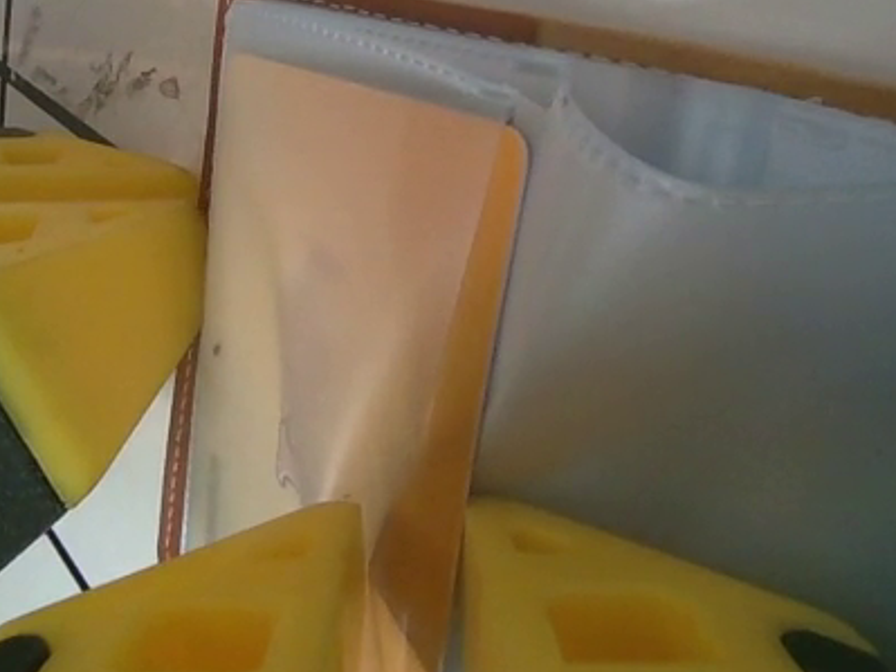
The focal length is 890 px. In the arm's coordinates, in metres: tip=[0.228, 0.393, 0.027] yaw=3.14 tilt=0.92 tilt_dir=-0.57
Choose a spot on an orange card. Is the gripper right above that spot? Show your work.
Orange card: pixel (349, 297)
Where the gripper would land: (411, 543)
Error right in the picture ≈ -0.010 m
Error up in the picture ≈ 0.026 m
Picture right, in the arm's axes = (cos(yaw), sin(yaw)) = (cos(3.14), sin(3.14)) = (-1.000, 0.002)
Picture up, in the arm's axes = (-sin(yaw), cos(yaw)) = (-0.002, -1.000)
Move = error right × picture right + error up × picture up = -0.010 × (-1.000, 0.002) + 0.026 × (-0.002, -1.000) = (0.010, -0.026) m
New position = tip + move = (0.228, 0.393) + (0.010, -0.026) = (0.238, 0.367) m
Length of the move = √(0.010² + (-0.026)²) = 0.028 m
Lined up (within 0.02 m)? 0.028 ≥ 0.02, so no
